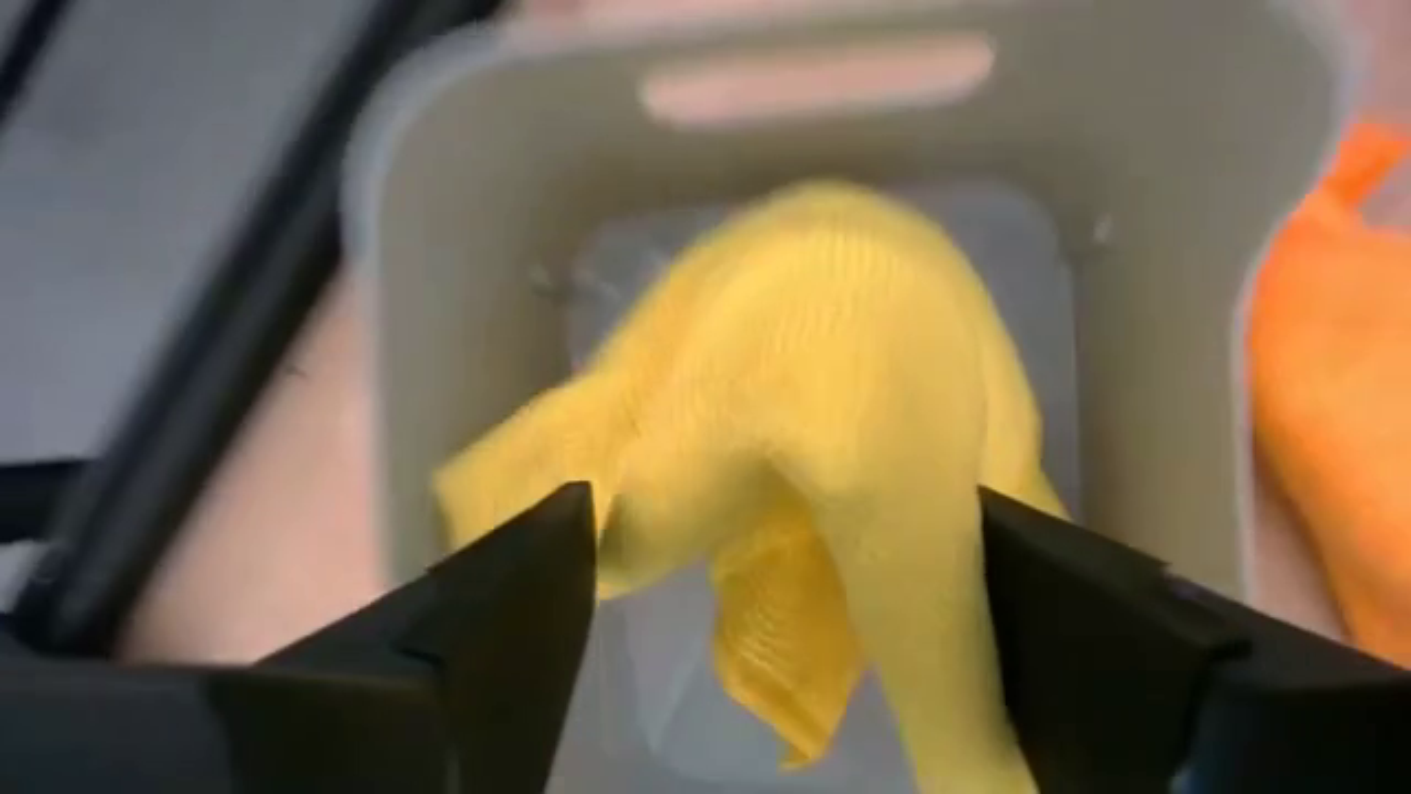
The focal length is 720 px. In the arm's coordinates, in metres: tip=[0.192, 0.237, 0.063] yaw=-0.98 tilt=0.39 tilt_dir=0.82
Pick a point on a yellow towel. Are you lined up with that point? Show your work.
Yellow towel: at (816, 420)
Spot straight below the gripper: (777, 527)
Offset right in the image ≈ 0.005 m
Offset up in the image ≈ 0.017 m
Image right, in the arm's axes = (cos(yaw), sin(yaw)) = (cos(-0.98), sin(-0.98)) = (0.557, -0.830)
Image up, in the arm's axes = (-sin(yaw), cos(yaw)) = (0.830, 0.557)
Move = offset right × image right + offset up × image up = 0.005 × (0.557, -0.830) + 0.017 × (0.830, 0.557) = (0.017, 0.005) m
Goal = tip + move = (0.192, 0.237) + (0.017, 0.005) = (0.209, 0.242) m
Distance to move = √(0.017² + 0.005²) = 0.018 m
Lined up (within 0.02 m)? 0.018 < 0.02, so yes
